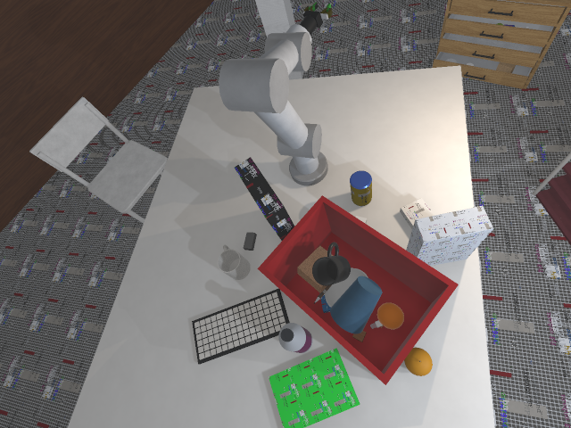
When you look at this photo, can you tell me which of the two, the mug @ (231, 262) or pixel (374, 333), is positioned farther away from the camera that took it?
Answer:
the mug @ (231, 262)
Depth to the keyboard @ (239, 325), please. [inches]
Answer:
37.1 inches
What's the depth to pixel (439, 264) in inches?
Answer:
35.3 inches
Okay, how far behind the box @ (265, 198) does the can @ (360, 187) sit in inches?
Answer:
5.7 inches
